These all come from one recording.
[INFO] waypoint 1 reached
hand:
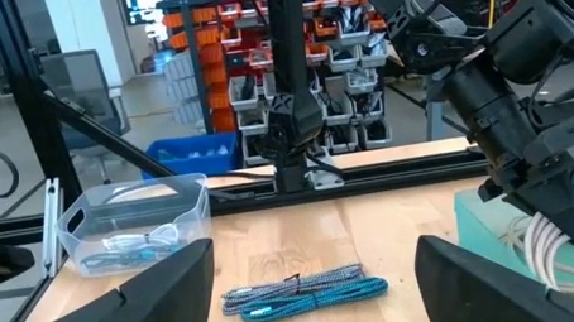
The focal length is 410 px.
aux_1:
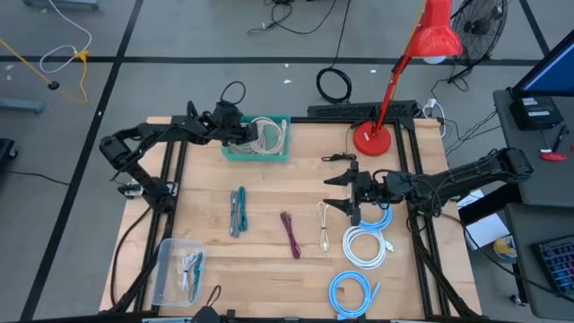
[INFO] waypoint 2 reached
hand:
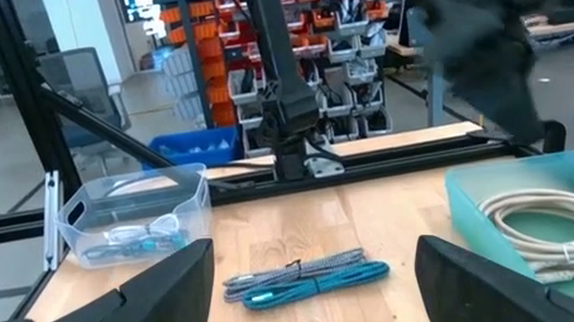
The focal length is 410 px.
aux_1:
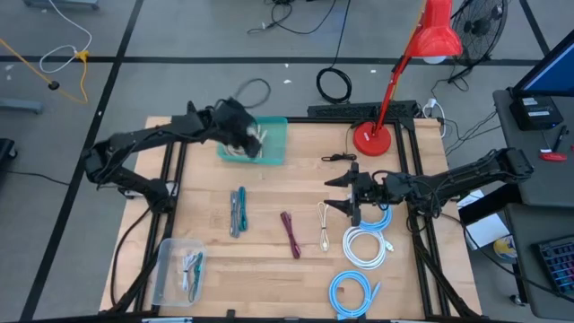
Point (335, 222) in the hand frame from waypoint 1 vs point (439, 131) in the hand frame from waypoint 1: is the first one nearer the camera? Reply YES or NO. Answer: YES
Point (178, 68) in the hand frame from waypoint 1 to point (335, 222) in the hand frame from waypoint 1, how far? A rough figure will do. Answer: 89 inches
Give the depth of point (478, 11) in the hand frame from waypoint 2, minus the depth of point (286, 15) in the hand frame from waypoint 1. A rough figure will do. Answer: -10 inches
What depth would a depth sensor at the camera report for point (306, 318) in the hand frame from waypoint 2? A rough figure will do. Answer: 16 inches
